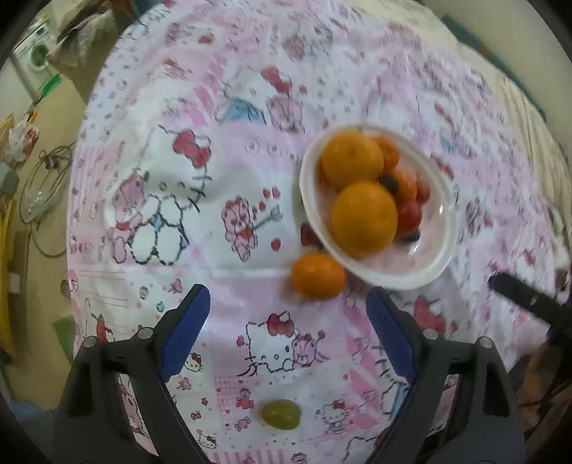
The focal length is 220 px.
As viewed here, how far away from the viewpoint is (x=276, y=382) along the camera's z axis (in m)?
0.151

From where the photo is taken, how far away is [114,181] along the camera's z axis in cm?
16.9

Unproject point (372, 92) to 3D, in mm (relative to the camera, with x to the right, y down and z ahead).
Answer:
(125, -202, 263)

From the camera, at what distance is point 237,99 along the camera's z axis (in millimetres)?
218

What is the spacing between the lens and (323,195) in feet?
0.693

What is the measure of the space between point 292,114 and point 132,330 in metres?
0.272

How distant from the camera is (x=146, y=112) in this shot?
0.611ft

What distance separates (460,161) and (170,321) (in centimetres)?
41.4

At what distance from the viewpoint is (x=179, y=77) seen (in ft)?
0.692

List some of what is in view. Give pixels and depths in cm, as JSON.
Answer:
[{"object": "pink Hello Kitty cloth", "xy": [222, 178], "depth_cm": 18.4}, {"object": "green grape", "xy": [281, 414], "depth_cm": 12.6}, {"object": "white plate", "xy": [443, 214], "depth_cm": 22.2}, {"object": "loose tangerine", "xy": [317, 276], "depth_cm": 16.0}]

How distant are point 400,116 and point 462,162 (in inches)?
5.18

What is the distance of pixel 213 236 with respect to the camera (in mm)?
176

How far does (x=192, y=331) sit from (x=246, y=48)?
0.393 meters

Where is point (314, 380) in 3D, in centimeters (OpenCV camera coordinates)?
(2.4, 13.3, 15.9)

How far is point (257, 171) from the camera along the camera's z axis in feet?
0.635

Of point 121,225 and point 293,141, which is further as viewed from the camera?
point 293,141

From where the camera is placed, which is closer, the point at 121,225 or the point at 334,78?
the point at 121,225

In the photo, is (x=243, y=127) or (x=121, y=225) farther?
(x=243, y=127)
